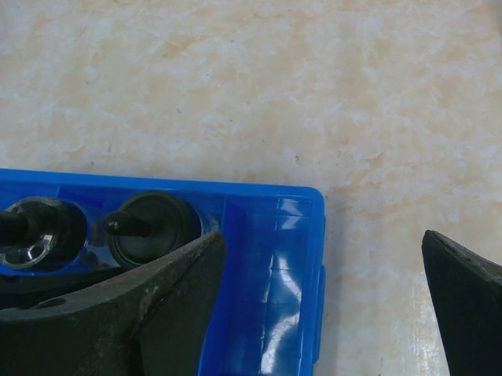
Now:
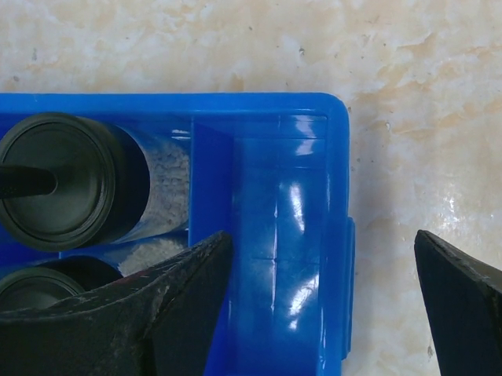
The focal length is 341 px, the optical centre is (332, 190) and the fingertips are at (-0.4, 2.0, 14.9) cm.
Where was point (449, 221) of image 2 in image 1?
[393, 277]
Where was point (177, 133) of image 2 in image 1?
[212, 206]
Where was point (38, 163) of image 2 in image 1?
[143, 218]
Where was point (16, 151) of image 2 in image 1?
[131, 209]
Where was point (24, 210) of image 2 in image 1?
[128, 246]
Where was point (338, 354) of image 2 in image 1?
[310, 360]
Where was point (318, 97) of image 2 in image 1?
[306, 189]
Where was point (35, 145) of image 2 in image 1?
[142, 207]
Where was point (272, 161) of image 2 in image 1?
[271, 230]
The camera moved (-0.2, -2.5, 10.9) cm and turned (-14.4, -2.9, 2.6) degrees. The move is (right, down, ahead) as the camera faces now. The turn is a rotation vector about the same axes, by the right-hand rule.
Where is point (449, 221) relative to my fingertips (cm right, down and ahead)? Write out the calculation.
Match in image 1: (393, 277)
Lens distortion: small
Corrected for the turn = (393, 277) rotated by (14.4, 2.9, -2.6) degrees = (411, 187)
Disparity in x = 411 - 449 = -38 px
Pixels from centre = 411 - 332 = 79 px
Depth = (focal length · move right - pixels from centre · move ahead) / disparity = (341 · (-0.2) - 79 · 10.9) / (-38) = (-68.2 - 861.1) / (-38) = -929.3 / (-38) = 24.5 cm
Right of the camera = (x - centre x) · depth / focal length = (449 - 332) · 24.5 / 341 = 8.4 cm
Down from the camera = (y - centre y) · depth / focal length = (221 - 190) · 24.5 / 341 = 2.2 cm
From the fingertips = (right, down, depth) - fingertips = (8.4, 2.2, 24.5) - (-0.4, 2.0, 14.9) = (8.8, 0.2, 9.6) cm
If I closed now, would that point be between the fingertips? no
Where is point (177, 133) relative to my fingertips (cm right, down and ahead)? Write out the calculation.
Match in image 1: (212, 206)
Lens distortion: small
Corrected for the turn = (212, 206) rotated by (14.4, 2.9, -2.6) degrees = (228, 125)
Disparity in x = 228 - 177 = 51 px
Pixels from centre = 228 - 332 = -104 px
Depth = (focal length · move right - pixels from centre · move ahead) / disparity = (341 · (-0.2) - (-104) · 10.9) / 51 = (-68.2 - (-1133.6)) / 51 = 1065.4 / 51 = 20.9 cm
Right of the camera = (x - centre x) · depth / focal length = (177 - 332) · 20.9 / 341 = -9.5 cm
Down from the camera = (y - centre y) · depth / focal length = (133 - 190) · 20.9 / 341 = -3.5 cm
From the fingertips = (right, down, depth) - fingertips = (-9.5, -3.5, 20.9) - (-0.4, 2.0, 14.9) = (-9.1, -5.5, 6.0) cm
If I closed now, would that point be between the fingertips? no
